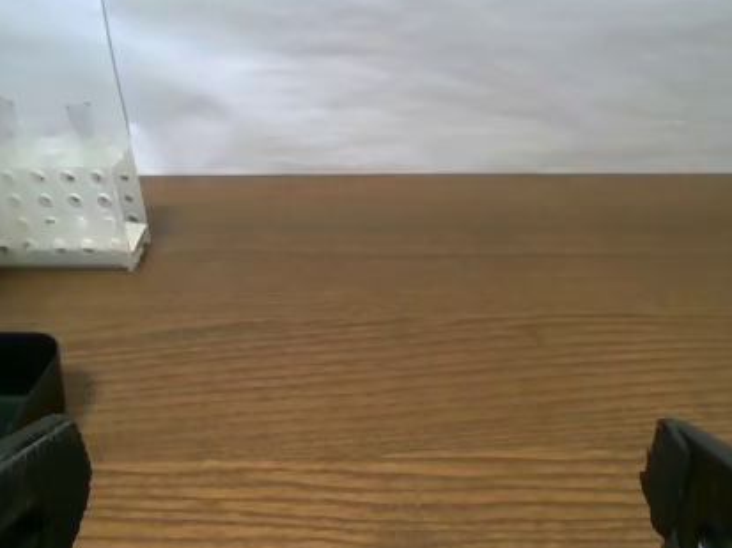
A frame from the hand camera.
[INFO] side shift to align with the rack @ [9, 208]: Left by 28.5 centimeters
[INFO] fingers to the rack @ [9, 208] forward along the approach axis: 29.8 centimeters
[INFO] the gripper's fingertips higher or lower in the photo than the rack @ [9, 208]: Lower
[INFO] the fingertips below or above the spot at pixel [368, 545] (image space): Above
